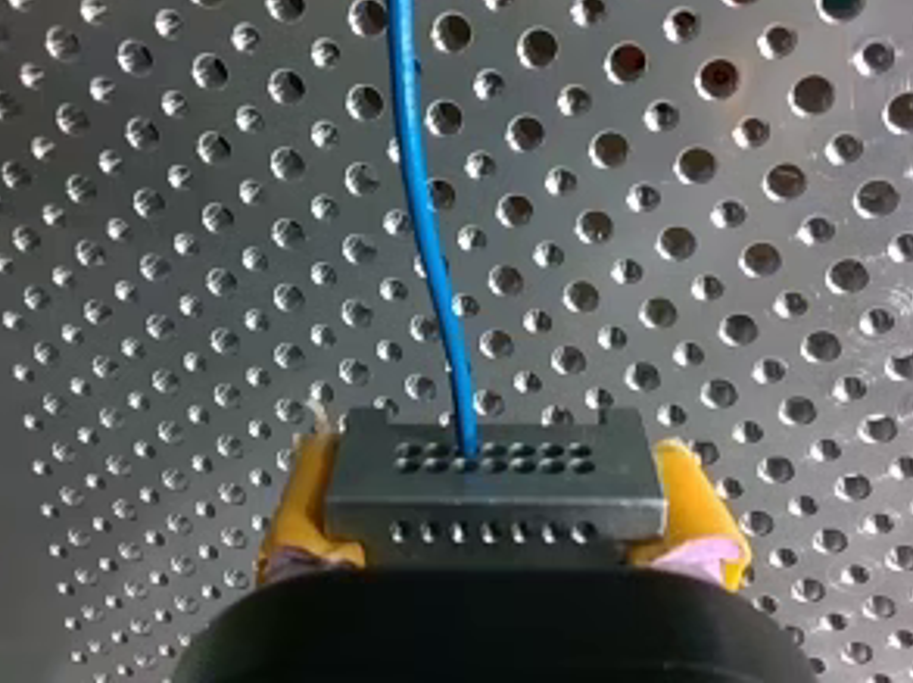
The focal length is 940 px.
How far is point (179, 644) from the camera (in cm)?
36.1
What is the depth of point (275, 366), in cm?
27.8
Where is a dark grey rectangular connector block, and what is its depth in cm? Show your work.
Pixel: (537, 503)
Endpoints: (332, 486), (662, 489)
Size in the image = √((662 − 332)² + (489 − 486)²) = 330 px
True size ≈ 4.0 cm
Depth = focal length × true size ÷ size in the image = 940 × 4.0 ÷ 330 = 11.4 cm
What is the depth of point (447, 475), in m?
0.115
